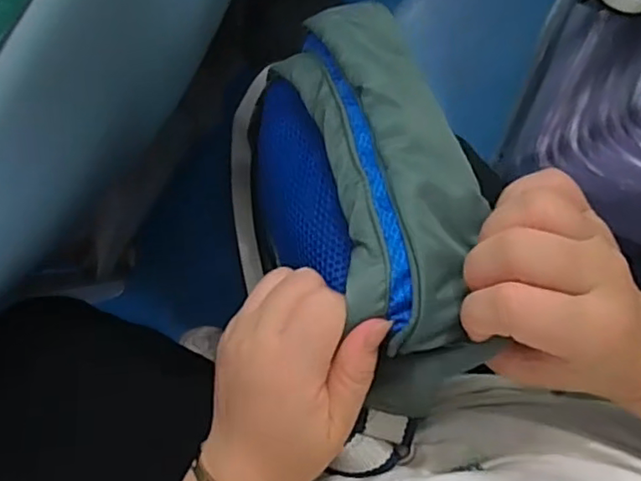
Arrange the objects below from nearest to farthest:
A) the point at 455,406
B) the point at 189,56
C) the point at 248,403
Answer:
the point at 248,403
the point at 455,406
the point at 189,56

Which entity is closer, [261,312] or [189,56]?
[261,312]

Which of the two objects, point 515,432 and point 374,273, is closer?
point 374,273

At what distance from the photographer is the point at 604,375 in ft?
0.862

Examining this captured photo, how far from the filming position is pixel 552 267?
23.4 cm

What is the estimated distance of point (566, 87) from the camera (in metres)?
0.819

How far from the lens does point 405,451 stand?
33.6 cm

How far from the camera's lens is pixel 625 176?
0.730 m

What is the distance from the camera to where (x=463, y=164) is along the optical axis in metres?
0.287

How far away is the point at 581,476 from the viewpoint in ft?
1.006

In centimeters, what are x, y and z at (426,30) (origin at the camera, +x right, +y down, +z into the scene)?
(19.4, -39.4, 105.0)

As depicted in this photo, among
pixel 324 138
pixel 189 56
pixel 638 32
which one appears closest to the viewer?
pixel 324 138

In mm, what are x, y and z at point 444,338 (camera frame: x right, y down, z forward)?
(54, 43, 270)

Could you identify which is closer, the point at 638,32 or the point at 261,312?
the point at 261,312

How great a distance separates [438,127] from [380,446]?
176mm

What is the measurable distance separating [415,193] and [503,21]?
925 mm

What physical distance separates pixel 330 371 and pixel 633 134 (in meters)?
0.553

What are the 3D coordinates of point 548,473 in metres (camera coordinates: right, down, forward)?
(0.109, 0.112, 0.309)

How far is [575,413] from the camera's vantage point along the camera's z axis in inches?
14.28

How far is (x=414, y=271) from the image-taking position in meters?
0.263

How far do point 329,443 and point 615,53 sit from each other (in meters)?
0.660

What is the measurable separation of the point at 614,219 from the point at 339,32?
0.699 m

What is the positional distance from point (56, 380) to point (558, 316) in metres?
0.385
